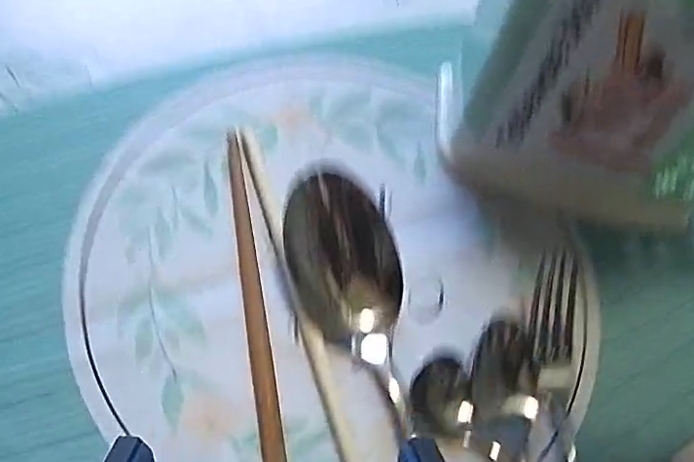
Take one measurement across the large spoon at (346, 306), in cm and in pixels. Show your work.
Actual size ≈ 2.9 cm
Edge pixels: (307, 313), (402, 297)
Apparent size = √((402 − 307)² + (313 − 297)²) = 96 px
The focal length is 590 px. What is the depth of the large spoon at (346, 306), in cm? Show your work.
Distance from the camera = focal length × actual size / apparent size = 590 × 2.9 / 96 = 17.8 cm
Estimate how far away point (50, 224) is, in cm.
17.8
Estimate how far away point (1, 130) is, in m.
0.19
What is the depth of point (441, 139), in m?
0.20
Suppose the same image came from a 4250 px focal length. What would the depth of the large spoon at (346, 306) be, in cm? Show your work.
Distance from the camera = focal length × actual size / apparent size = 4250 × 2.9 / 96 = 128.4 cm
